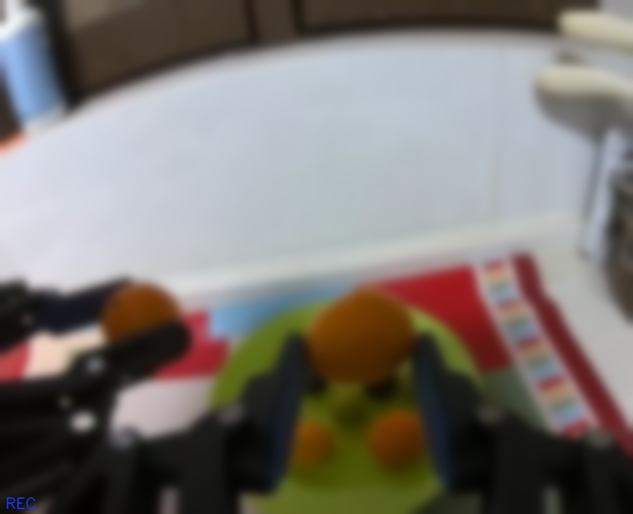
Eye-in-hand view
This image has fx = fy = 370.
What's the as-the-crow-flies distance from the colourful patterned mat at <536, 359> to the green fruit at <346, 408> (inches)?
about 6.8 inches
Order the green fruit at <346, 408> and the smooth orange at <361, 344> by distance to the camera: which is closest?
the smooth orange
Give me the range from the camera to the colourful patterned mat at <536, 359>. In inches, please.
about 11.0 inches
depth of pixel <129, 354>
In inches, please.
about 4.9 inches
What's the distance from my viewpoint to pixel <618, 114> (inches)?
about 11.1 inches
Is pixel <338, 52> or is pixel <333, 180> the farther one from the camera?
pixel <333, 180>
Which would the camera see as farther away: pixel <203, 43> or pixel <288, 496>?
pixel <203, 43>
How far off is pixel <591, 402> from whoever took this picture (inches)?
about 9.0 inches
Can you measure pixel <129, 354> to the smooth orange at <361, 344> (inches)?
about 3.4 inches
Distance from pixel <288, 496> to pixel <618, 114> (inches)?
about 18.7 inches
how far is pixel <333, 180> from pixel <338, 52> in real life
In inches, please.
about 4.5 inches
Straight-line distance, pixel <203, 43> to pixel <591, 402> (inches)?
about 18.8 inches
